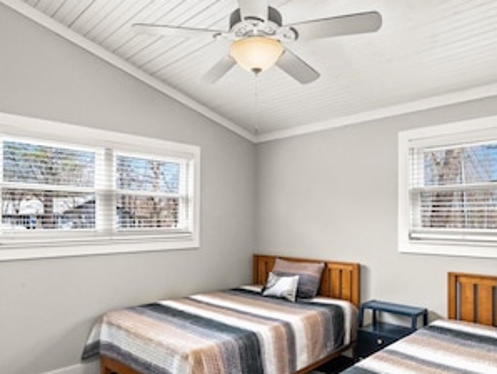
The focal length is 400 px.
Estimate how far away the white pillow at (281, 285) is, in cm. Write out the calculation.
Endpoints: (262, 290), (297, 295)
True span: about 34.6 cm
Span in the image = sqrt((297 - 262)^2 + (295 - 290)^2) = 35 px
Depth = focal length * true span / span in the image = 400 * 34.6 / 35 = 395.4 cm
